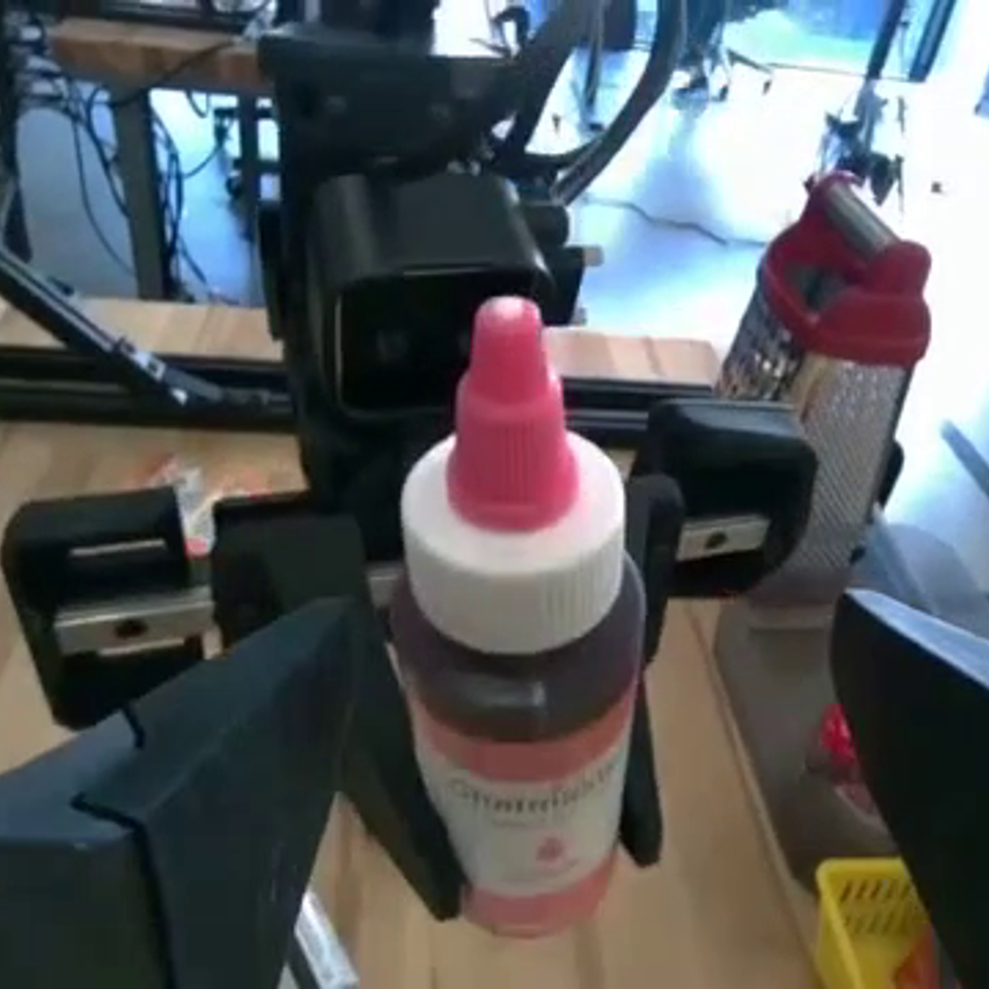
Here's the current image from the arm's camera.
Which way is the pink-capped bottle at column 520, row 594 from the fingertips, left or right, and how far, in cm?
Left: 1.2 centimeters.

